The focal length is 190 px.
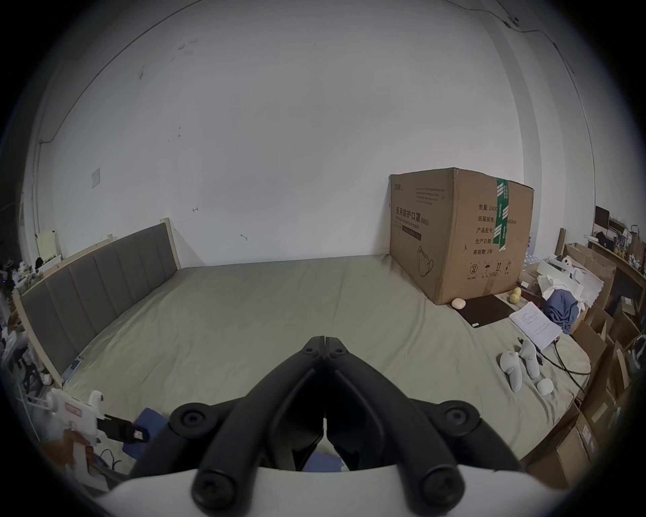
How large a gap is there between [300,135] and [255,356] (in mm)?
1081

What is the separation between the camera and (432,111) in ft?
2.79

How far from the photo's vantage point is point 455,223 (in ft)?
1.70

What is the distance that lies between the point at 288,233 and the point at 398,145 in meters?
0.86

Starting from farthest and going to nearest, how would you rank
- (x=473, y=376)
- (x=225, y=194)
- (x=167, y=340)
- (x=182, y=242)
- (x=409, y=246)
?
(x=182, y=242) → (x=225, y=194) → (x=409, y=246) → (x=167, y=340) → (x=473, y=376)

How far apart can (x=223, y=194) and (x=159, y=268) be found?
643mm

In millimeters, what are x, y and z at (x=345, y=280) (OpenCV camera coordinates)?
(102, 97, 869)

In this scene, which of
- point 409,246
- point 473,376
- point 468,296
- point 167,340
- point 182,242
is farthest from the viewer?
point 182,242

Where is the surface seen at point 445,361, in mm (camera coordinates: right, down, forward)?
(319, 267, 386)

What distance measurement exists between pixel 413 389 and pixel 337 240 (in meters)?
0.93

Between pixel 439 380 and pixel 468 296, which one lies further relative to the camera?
pixel 468 296

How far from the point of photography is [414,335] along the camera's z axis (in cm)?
49.9

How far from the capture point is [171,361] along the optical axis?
401 millimetres

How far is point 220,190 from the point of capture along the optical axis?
102.8 centimetres

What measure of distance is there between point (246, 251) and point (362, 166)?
883mm

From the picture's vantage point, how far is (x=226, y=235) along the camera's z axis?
112.7cm

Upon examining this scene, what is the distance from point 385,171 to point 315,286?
778mm

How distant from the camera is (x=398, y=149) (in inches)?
38.03

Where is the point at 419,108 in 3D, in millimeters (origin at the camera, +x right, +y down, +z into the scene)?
(607, -944, 851)

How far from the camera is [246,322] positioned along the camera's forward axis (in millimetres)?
602

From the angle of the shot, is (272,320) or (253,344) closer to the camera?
(253,344)

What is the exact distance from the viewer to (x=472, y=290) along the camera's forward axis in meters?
0.61

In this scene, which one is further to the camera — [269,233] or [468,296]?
[269,233]
